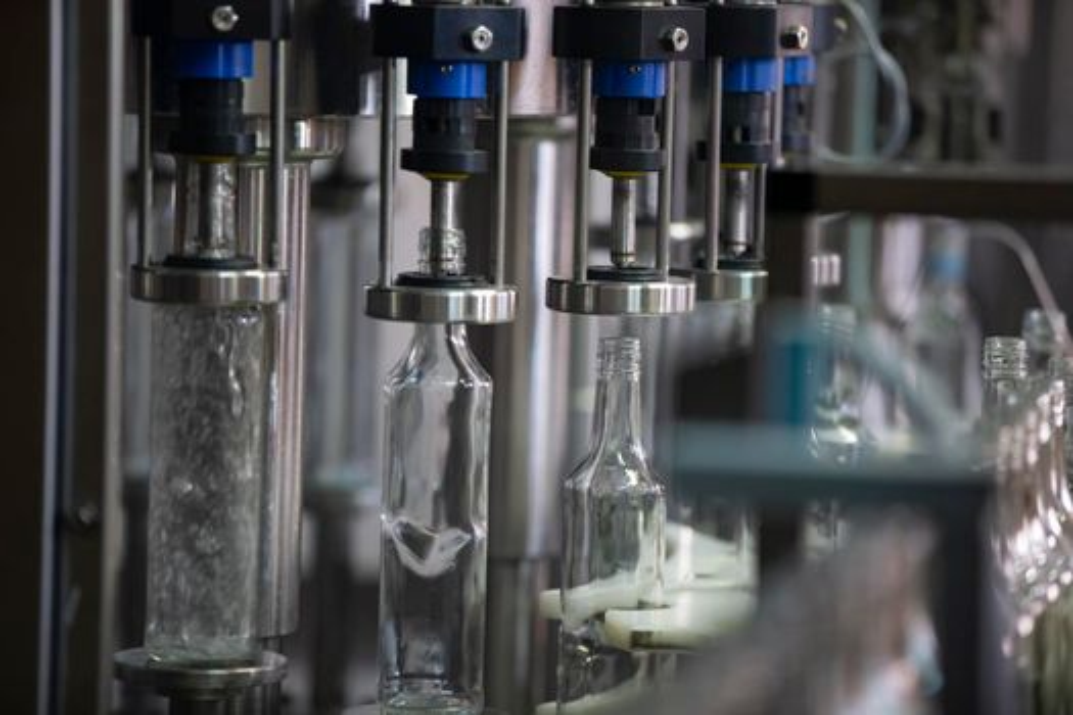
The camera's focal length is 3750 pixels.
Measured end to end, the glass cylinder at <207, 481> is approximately 0.22 metres.
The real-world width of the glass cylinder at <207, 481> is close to 0.07 metres.
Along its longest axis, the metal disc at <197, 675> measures 0.10 metres.
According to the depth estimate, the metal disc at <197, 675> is 2.26 metres from the camera.
